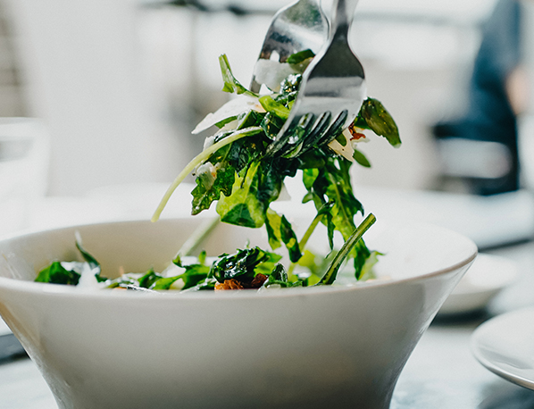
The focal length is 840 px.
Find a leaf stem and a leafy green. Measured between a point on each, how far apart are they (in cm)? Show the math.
Leaf stem: pixel (200, 162), depth ≈ 33.3 cm
Leafy green: pixel (243, 264), depth ≈ 34.7 cm
Difference across the image ≈ 4.5 cm
Depth difference = 34.7 - 33.3 = 1.4 cm
Straight-line distance = √(difference across the image² + depth difference²) = √(4.5² + 1.4²) = 4.7 cm
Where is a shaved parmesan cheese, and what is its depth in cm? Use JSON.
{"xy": [229, 111], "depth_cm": 34.1}
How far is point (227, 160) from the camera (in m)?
0.332
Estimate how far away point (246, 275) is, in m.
0.347
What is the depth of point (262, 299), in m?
0.267
